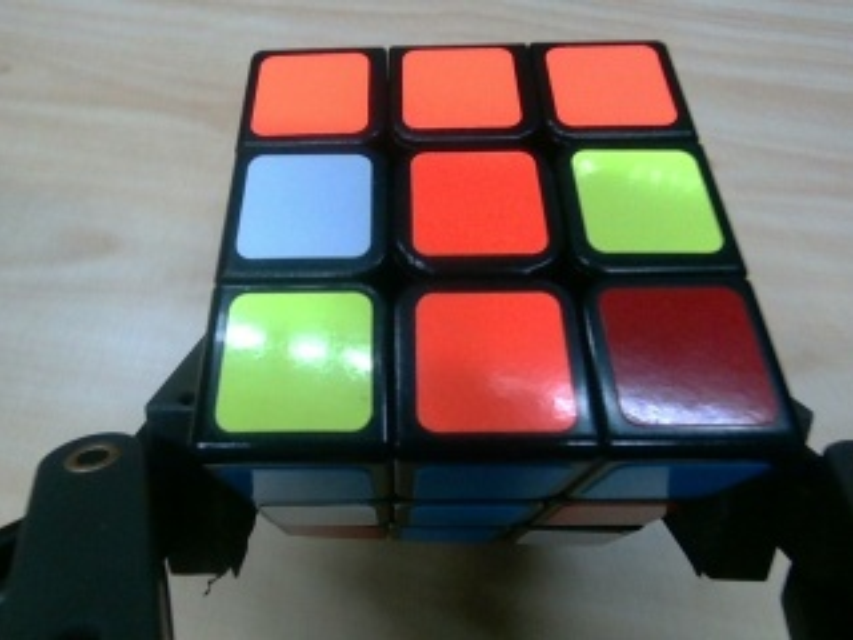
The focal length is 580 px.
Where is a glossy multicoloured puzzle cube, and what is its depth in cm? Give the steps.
Position in the image: (478, 254)
Edge pixels: (214, 292), (750, 292)
Apparent size = 750 - 214 = 536 px
Physical size ~ 5.7 cm
Distance = focal length * physical size / apparent size = 580 * 5.7 / 536 = 6.2 cm
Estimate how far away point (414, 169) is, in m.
0.069
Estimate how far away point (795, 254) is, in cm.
15.6
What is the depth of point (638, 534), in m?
0.121
